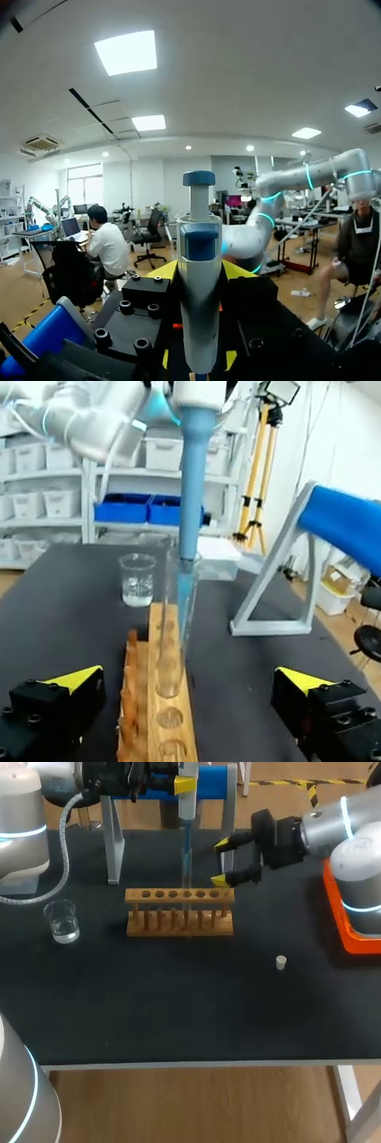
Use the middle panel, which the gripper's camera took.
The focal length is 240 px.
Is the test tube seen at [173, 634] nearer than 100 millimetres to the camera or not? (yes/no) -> no
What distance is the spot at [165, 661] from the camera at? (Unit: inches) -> around 6.5 inches
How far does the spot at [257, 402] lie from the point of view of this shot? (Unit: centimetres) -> around 139.2 centimetres
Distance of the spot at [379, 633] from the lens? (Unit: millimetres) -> around 1098 millimetres
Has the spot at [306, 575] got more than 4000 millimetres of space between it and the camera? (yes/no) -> no
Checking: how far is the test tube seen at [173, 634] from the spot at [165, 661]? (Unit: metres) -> around 0.028 metres
